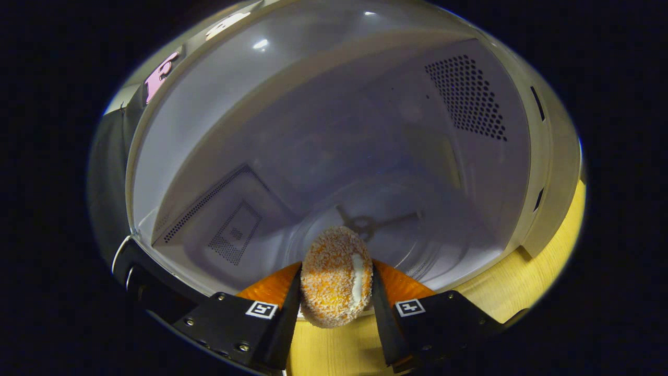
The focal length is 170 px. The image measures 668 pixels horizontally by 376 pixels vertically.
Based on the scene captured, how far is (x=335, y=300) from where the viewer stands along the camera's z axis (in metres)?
0.090

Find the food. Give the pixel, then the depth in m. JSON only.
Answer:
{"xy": [335, 275], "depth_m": 0.102}

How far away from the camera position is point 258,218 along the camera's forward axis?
285 mm

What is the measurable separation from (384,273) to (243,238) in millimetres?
219

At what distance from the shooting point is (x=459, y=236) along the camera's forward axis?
12.2 cm

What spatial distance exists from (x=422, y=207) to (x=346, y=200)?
0.455 ft

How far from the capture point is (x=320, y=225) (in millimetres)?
270

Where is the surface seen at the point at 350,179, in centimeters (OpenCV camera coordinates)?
(3.0, -2.7, 31.9)

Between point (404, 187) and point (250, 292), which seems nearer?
point (250, 292)

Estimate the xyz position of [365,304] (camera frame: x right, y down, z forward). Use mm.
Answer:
(21, 90, 91)

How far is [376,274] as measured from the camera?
107mm

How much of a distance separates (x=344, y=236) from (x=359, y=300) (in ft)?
0.192

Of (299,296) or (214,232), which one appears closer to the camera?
(299,296)

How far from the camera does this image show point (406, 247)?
154mm

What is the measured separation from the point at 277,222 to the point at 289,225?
2.7cm

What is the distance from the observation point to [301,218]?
316 mm

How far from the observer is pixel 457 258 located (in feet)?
0.349

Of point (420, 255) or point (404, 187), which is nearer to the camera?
point (420, 255)

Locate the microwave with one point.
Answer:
(334,130)
